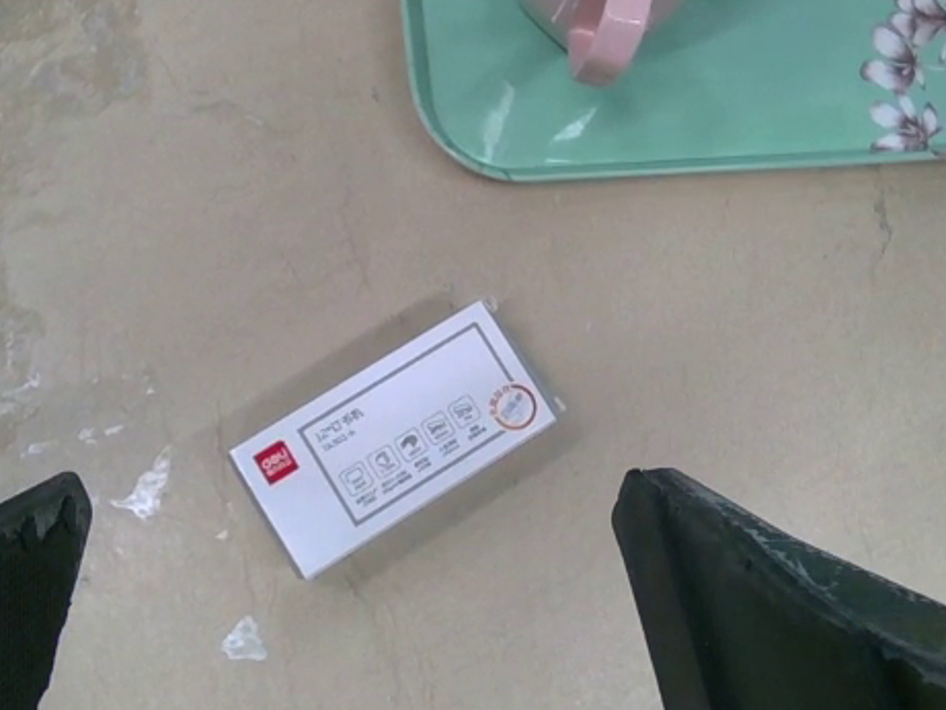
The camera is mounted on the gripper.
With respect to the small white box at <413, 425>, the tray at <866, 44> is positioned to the right in the frame.
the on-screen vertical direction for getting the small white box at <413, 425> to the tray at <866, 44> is up
